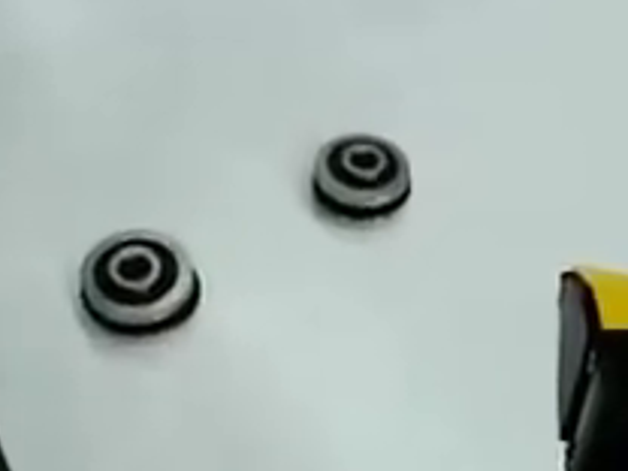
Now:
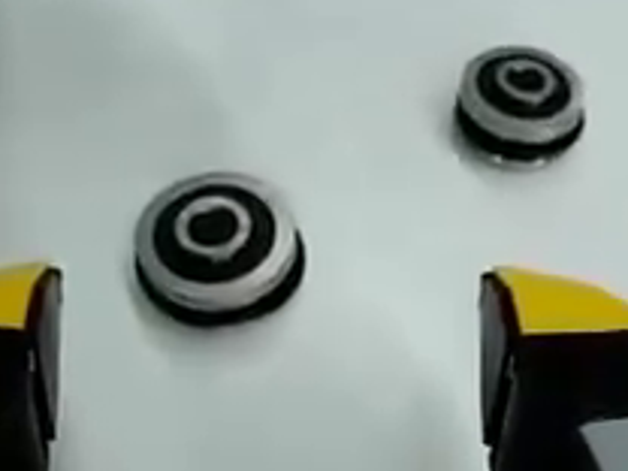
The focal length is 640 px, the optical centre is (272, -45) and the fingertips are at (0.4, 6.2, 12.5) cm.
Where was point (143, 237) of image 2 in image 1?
[86, 273]
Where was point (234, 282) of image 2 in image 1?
[151, 304]
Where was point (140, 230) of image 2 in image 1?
[83, 269]
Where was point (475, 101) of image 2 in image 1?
[325, 176]
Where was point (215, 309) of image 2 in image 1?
[138, 323]
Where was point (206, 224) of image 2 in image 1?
[131, 267]
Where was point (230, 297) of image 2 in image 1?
[148, 314]
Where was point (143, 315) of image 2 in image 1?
[83, 327]
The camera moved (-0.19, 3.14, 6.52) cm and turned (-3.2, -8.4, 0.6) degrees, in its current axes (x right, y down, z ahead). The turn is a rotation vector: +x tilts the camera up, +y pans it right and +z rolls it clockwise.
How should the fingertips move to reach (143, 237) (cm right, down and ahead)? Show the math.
Match in image 1: (86, 273)
Lens distortion: too large to triangulate
Depth ≈ 15.4 cm
Right of the camera ≈ -3.4 cm
Down from the camera ≈ 7.4 cm
Offset = (right, down, depth) - fingertips = (-3.4, 7.4, 15.4) - (0.4, 6.2, 12.5) = (-3.8, 1.2, 2.9) cm
Between the fingers? no
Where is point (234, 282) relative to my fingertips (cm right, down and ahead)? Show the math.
Match in image 1: (151, 304)
Lens distortion: too large to triangulate
Depth ≈ 14.0 cm
Right of the camera ≈ -0.9 cm
Down from the camera ≈ 7.9 cm
Offset = (right, down, depth) - fingertips = (-0.9, 7.9, 14.0) - (0.4, 6.2, 12.5) = (-1.3, 1.7, 1.5) cm
Between the fingers? maybe
